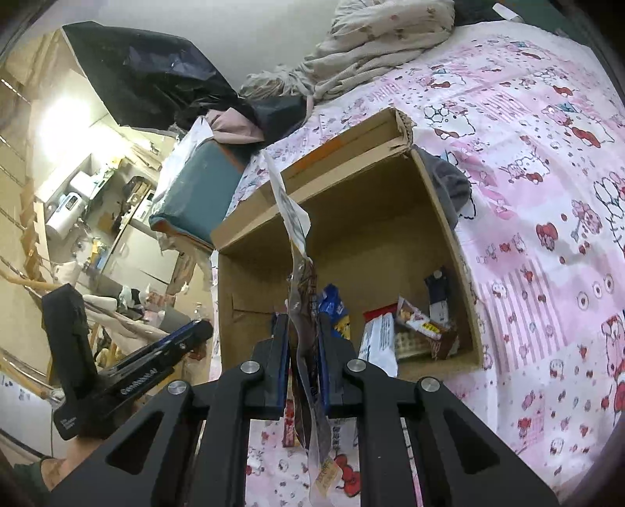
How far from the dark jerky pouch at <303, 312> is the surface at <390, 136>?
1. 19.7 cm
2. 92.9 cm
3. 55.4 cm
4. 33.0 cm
4
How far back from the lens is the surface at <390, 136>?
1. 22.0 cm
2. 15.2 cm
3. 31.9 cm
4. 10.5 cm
3
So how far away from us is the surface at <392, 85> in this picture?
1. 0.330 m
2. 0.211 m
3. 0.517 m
3
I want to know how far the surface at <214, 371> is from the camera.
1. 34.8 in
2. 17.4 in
2
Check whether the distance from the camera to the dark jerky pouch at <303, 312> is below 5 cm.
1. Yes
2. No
2
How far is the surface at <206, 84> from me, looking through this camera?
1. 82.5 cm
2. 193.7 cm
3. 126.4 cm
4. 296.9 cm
1
